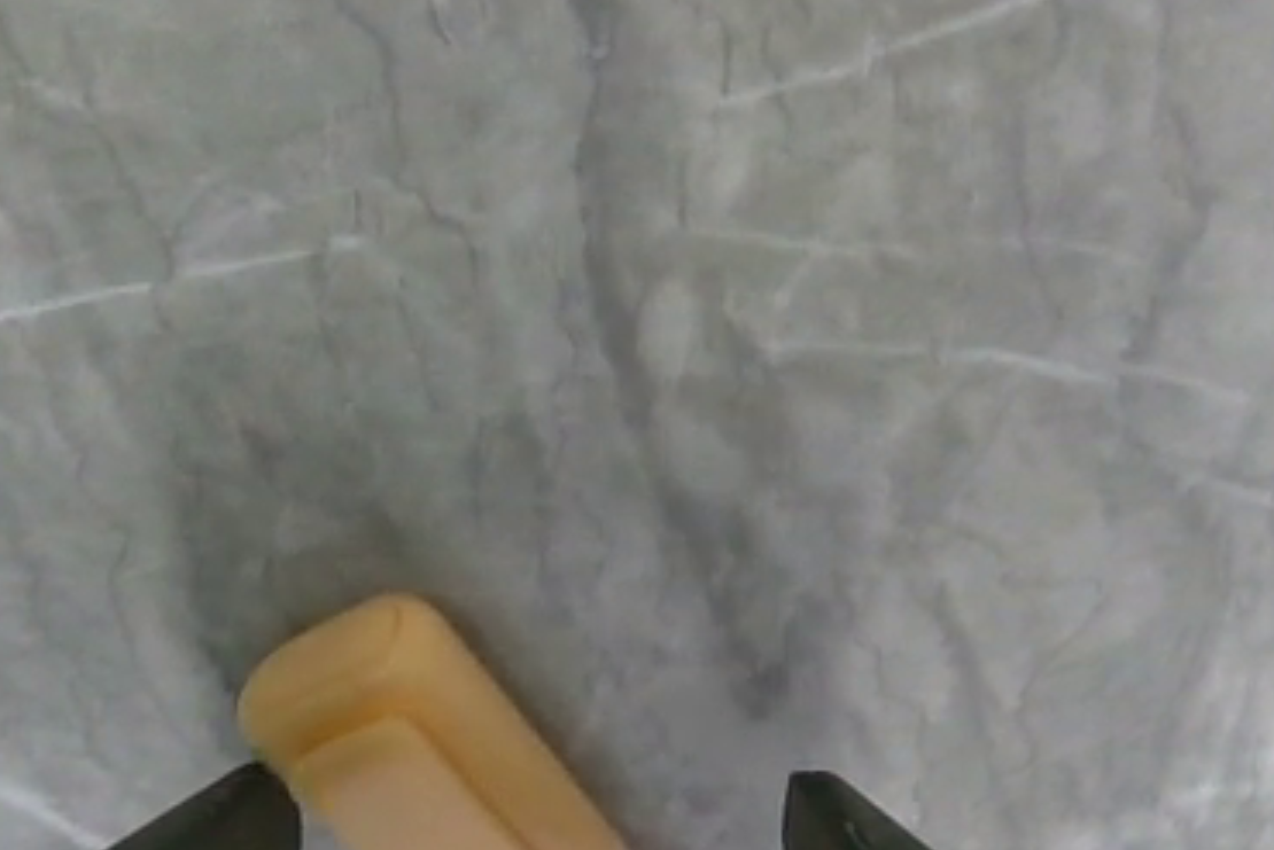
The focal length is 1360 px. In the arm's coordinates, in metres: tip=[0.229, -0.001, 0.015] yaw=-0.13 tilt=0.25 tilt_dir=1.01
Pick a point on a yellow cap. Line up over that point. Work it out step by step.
Yellow cap: pixel (373, 714)
Spot straight below the gripper: (531, 797)
Offset right in the image: about -0.016 m
Offset up in the image: about 0.020 m
Image right, in the arm's axes = (cos(yaw), sin(yaw)) = (cos(-0.13), sin(-0.13)) = (0.992, -0.130)
Image up, in the arm's axes = (-sin(yaw), cos(yaw)) = (0.130, 0.992)
Move = offset right * image right + offset up * image up = -0.016 * (0.992, -0.130) + 0.020 * (0.130, 0.992) = (-0.013, 0.022) m
Goal = tip + move = (0.229, -0.001) + (-0.013, 0.022) = (0.216, 0.021) m
Distance to move = sqrt((-0.013)^2 + 0.022^2) = 0.026 m
Lined up to begin with (within 0.02 m)? 0.026 >= 0.02, so no
